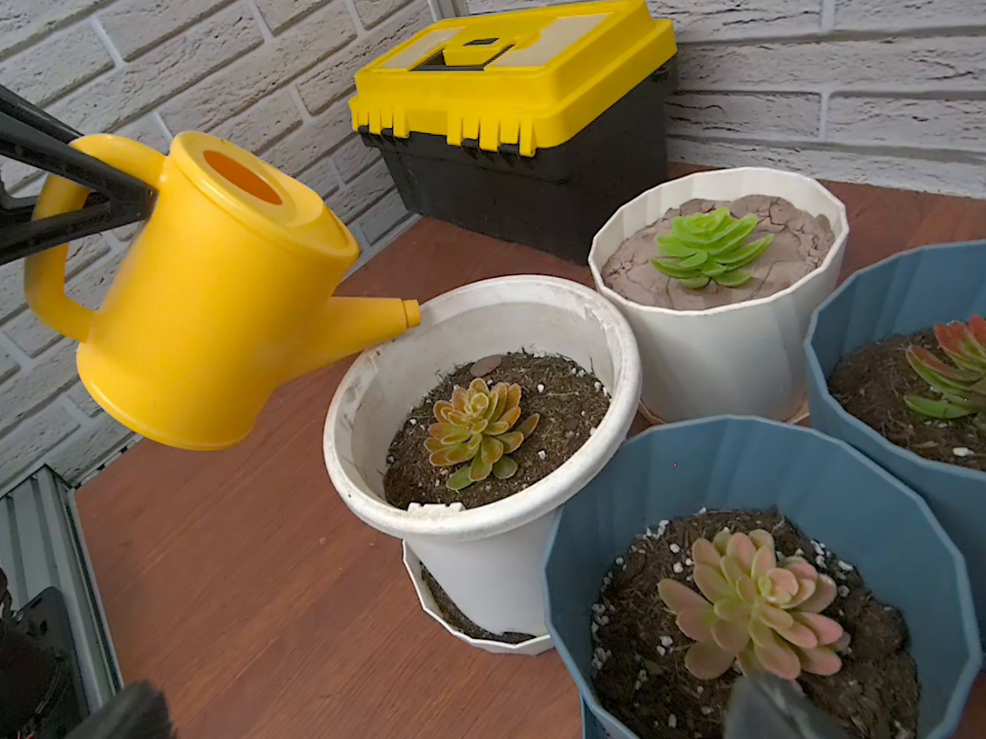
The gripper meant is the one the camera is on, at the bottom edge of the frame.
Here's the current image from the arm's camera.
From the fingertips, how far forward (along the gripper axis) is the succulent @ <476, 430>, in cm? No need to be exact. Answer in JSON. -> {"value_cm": 21}
